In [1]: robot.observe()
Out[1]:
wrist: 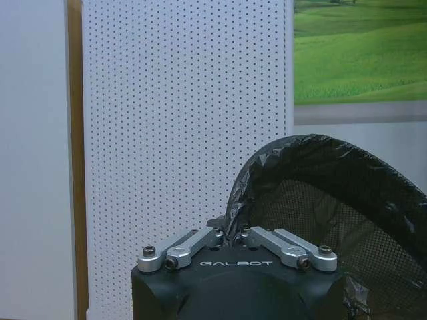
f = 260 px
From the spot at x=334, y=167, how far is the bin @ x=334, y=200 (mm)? ~43mm
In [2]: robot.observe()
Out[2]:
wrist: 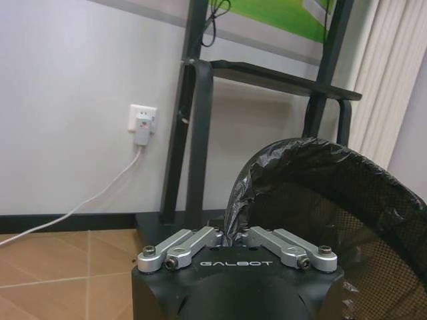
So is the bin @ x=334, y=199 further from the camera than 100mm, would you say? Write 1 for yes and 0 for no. 1
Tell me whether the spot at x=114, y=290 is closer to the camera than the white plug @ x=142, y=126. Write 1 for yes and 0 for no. 1
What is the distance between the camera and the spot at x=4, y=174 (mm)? ~745mm
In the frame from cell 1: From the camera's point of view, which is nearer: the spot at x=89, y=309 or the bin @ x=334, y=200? the bin @ x=334, y=200
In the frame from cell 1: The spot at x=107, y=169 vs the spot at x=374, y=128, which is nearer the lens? the spot at x=107, y=169
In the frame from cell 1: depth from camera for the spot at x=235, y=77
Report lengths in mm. ~639mm
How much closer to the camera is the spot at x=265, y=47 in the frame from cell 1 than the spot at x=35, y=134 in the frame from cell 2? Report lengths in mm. 121mm
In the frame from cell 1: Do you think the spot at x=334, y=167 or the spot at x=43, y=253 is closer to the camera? the spot at x=334, y=167
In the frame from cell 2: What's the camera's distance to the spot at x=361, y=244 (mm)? ~275mm
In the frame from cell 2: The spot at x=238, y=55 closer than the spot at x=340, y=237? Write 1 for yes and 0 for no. 0
